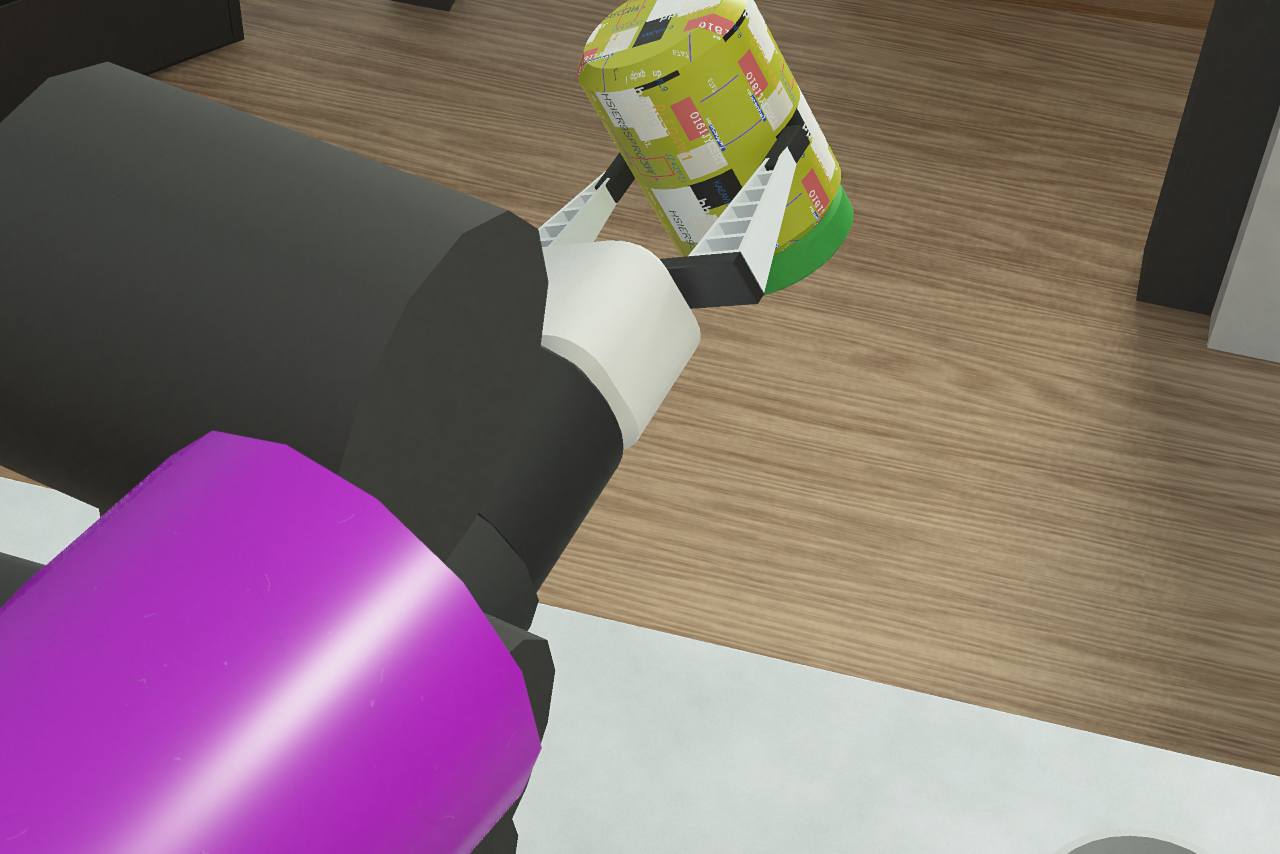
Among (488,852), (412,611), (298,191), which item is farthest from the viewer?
(488,852)

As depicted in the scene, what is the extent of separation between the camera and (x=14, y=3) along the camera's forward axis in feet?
7.29

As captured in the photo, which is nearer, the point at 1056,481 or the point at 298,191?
the point at 298,191

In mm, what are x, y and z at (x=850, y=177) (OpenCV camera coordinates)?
(226, -268, 2328)

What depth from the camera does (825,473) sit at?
2047 millimetres

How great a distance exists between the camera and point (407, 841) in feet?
1.02

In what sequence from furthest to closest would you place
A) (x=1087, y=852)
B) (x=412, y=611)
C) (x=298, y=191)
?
1. (x=1087, y=852)
2. (x=298, y=191)
3. (x=412, y=611)

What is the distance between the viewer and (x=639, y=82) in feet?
2.51

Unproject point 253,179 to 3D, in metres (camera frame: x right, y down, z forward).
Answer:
(-0.086, -0.055, 0.483)

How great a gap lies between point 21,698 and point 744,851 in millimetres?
627

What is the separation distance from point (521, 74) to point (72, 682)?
2.18 meters

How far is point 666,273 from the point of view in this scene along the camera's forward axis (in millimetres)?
733

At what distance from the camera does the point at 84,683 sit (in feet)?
0.96

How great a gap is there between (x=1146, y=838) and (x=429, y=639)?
520 mm

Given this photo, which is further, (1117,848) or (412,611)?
(1117,848)

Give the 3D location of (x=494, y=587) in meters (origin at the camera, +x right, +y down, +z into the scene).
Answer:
(-0.044, 0.049, 0.659)

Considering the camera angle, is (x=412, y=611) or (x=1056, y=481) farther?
(x=1056, y=481)

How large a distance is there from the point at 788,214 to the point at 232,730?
53.0 centimetres

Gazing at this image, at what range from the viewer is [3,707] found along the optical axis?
28.9 centimetres

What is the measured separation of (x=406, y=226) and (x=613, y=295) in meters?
0.25

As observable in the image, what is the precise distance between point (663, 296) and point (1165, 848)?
10.56 inches

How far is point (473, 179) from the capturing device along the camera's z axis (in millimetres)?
2305

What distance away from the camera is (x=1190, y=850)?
30.23 inches
